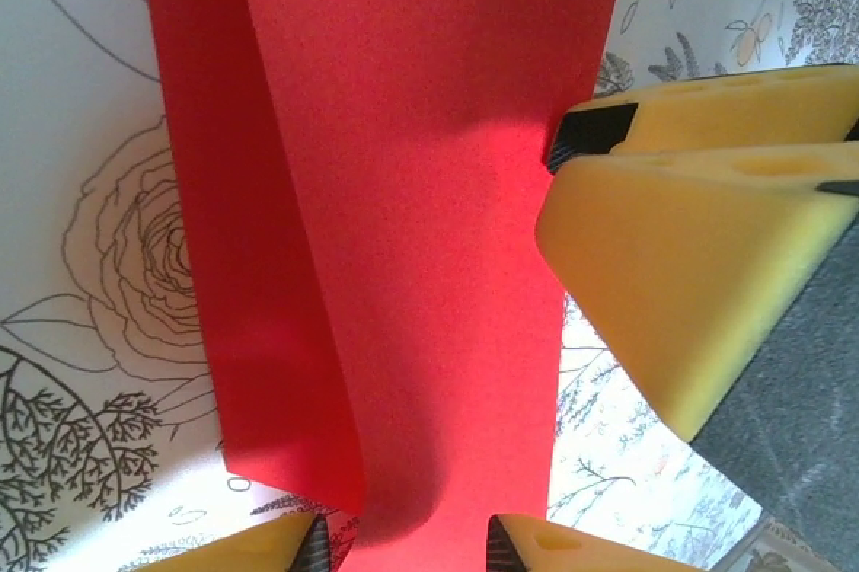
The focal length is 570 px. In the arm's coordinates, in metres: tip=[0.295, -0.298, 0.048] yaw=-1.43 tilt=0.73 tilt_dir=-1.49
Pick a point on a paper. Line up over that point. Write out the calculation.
Paper: at (422, 243)
Where the gripper would land: (323, 465)
Error right in the image ≈ 0.028 m
Error up in the image ≈ 0.038 m
Image right, in the arm's axes = (cos(yaw), sin(yaw)) = (cos(-1.43), sin(-1.43)) = (0.140, -0.990)
Image up, in the arm's axes = (-sin(yaw), cos(yaw)) = (0.990, 0.140)
Move = error right * image right + error up * image up = 0.028 * (0.140, -0.990) + 0.038 * (0.990, 0.140) = (0.042, -0.022) m
Target = tip + move = (0.295, -0.298) + (0.042, -0.022) = (0.337, -0.320) m
Distance to move = sqrt(0.042^2 + (-0.022)^2) = 0.047 m
Lined up to begin with (within 0.02 m)? 0.047 >= 0.02, so no
